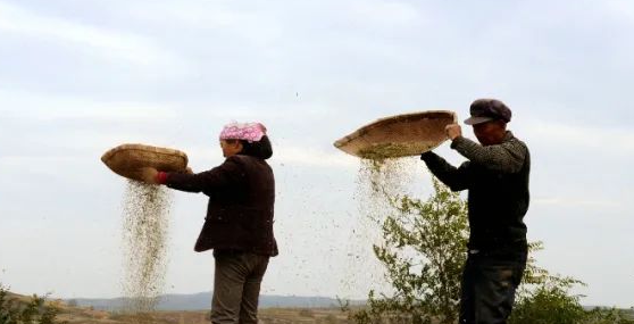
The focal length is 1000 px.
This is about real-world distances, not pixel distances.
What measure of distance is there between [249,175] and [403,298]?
127 inches

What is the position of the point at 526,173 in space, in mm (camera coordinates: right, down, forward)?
(1062, 59, 5107)

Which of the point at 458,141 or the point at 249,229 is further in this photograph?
the point at 249,229

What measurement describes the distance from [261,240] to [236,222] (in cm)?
19

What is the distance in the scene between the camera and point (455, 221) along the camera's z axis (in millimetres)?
8538

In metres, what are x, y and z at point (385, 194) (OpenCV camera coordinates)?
(0.43, 0.21, 6.26)

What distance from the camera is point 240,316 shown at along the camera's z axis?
616cm

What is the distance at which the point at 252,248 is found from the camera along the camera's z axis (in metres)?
5.93

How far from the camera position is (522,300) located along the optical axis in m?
8.31

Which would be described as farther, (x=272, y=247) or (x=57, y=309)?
(x=57, y=309)

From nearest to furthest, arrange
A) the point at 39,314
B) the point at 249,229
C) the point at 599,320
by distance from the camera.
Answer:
the point at 249,229
the point at 599,320
the point at 39,314

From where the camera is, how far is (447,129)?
506cm

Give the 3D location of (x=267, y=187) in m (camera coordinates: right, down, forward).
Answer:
(-0.30, 0.15, 6.05)

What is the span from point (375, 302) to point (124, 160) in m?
3.28

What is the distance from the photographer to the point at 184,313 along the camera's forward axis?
616 inches

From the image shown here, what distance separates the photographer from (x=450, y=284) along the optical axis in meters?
8.54

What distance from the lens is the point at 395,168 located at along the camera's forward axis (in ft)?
20.2

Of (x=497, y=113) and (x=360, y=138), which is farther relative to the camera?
(x=360, y=138)

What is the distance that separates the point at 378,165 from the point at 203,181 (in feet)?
3.61

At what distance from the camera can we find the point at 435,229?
8.59 m

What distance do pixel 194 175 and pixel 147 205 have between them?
3.33 feet

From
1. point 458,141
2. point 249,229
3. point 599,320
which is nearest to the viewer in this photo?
point 458,141

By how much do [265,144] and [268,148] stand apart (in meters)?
0.03
